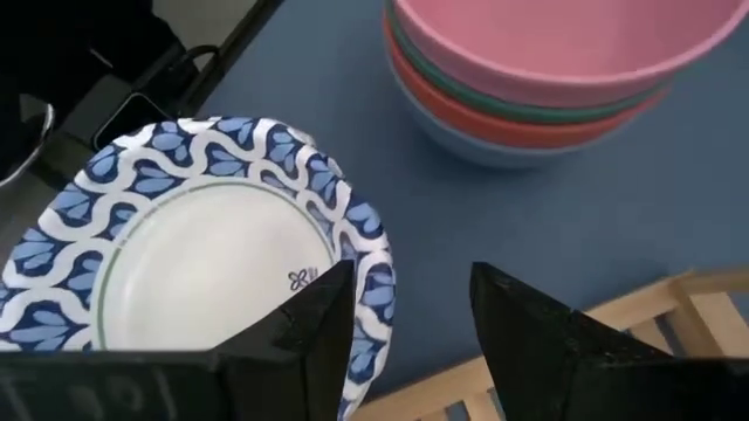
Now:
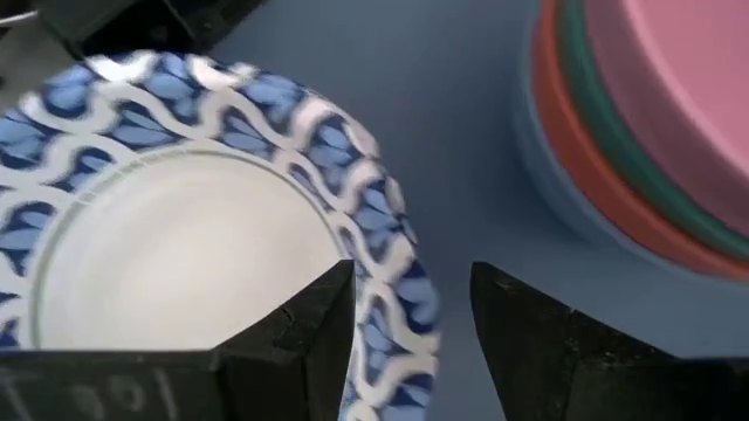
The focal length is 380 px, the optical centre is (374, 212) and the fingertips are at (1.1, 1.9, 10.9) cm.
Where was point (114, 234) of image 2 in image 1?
[147, 264]
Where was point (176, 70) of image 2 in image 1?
[168, 129]
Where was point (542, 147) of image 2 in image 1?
[434, 122]
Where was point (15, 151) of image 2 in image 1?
[74, 214]
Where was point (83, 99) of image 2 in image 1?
[114, 166]
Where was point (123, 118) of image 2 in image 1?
[140, 174]
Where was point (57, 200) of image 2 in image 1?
[104, 248]
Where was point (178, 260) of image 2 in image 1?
[199, 272]
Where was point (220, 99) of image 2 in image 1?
[202, 139]
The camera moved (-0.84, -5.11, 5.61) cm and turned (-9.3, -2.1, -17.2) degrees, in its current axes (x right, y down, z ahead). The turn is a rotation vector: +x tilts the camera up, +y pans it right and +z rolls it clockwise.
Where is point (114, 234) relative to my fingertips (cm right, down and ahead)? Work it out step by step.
Match in image 1: (147, 264)
Lens distortion: small
With the camera's turn undone = (147, 264) rotated by (9.3, 2.1, 17.2) degrees = (168, 136)
Disparity in y = 136 − 234 = -98 px
Pixels from centre = 136 − 212 = -76 px
Depth = (focal length × move down − pixels from centre × move ahead) ÷ disparity = (380 × (-5.11) − (-76) × 5.61) ÷ (-98) = (-1941.8 − (-426.36)) ÷ (-98) = -1515.44 ÷ (-98) = 15.5 cm
Right of the camera ≈ -10.8 cm
Down from the camera ≈ 0.9 cm
From the fingertips = (right, down, depth) − fingertips = (-10.8, 0.9, 15.5) − (1.1, 1.9, 10.9) = (-11.9, -1.0, 4.6) cm
Between the fingers? no
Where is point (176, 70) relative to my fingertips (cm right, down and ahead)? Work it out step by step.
Match in image 1: (168, 129)
Lens distortion: small
With the camera's turn undone = (168, 129) rotated by (9.3, 2.1, 17.2) degrees = (218, 5)
Disparity in y = 5 − 70 = -65 px
Pixels from centre = 5 − 212 = -207 px
Depth = (focal length × move down − pixels from centre × move ahead) ÷ disparity = (380 × (-5.11) − (-207) × 5.61) ÷ (-65) = (-1941.8 − (-1161.27)) ÷ (-65) = -780.53 ÷ (-65) = 12.0 cm
Right of the camera = (x − centre x) × depth ÷ focal length = (176 − 374) × 12.0 ÷ 380 = -6.3 cm
Down from the camera = (y − centre y) × depth ÷ focal length = (70 − 212) × 12.0 ÷ 380 = -4.5 cm
From the fingertips = (right, down, depth) − fingertips = (-6.3, -4.5, 12.0) − (1.1, 1.9, 10.9) = (-7.4, -6.4, 1.1) cm
Between the fingers? no
